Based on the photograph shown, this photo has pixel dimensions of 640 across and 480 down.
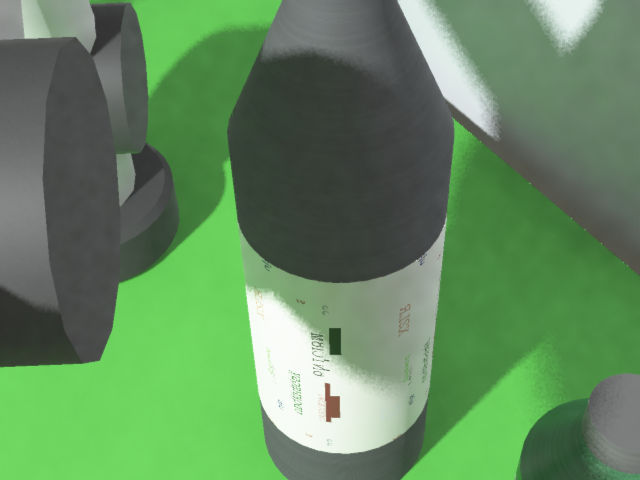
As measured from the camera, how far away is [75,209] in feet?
0.681

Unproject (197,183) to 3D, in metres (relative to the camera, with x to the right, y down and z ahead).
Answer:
(-0.073, -0.033, 0.580)

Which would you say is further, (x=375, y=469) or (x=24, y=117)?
(x=375, y=469)

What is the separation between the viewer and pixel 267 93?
299mm

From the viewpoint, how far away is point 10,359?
0.205 meters

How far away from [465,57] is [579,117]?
9.8 cm

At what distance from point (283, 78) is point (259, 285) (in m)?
0.089

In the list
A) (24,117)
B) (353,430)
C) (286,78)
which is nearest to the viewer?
(24,117)

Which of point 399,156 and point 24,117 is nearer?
point 24,117

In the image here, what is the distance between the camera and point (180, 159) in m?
0.594

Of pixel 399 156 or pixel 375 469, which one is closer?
pixel 399 156

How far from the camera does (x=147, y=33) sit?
2.243ft

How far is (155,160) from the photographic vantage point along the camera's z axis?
542mm

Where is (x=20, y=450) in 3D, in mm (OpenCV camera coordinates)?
(-141, 99, 460)

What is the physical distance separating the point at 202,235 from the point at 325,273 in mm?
236

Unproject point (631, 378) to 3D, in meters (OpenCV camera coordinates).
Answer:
(0.103, 0.046, 0.324)

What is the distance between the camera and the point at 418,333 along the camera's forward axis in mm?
370

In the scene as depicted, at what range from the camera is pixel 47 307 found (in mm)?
191

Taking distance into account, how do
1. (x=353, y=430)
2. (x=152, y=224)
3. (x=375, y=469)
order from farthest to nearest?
1. (x=152, y=224)
2. (x=375, y=469)
3. (x=353, y=430)

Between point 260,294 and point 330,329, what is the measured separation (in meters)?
0.029

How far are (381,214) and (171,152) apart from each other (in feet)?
1.034

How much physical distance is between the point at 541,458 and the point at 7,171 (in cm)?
22.4

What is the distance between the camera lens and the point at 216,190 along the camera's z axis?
1.888 feet
